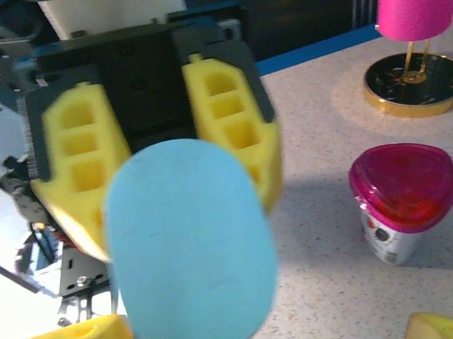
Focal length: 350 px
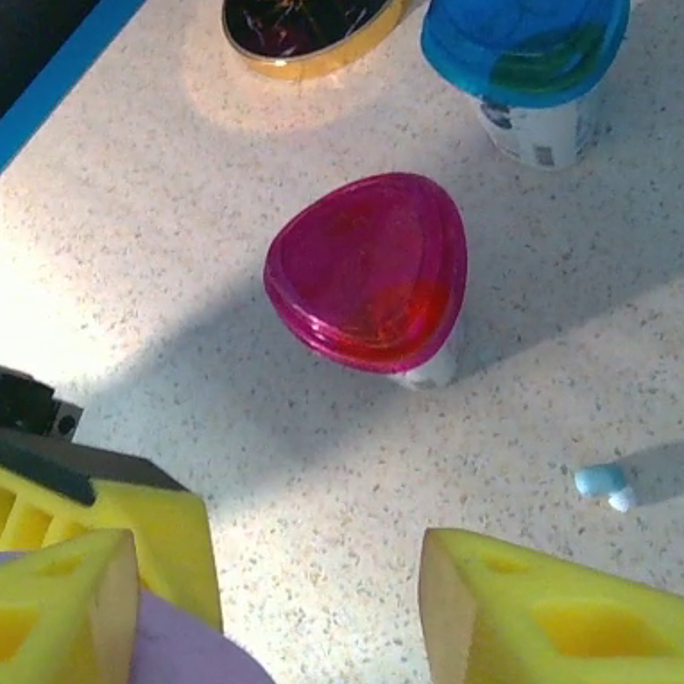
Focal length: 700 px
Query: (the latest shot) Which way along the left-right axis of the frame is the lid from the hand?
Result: Left
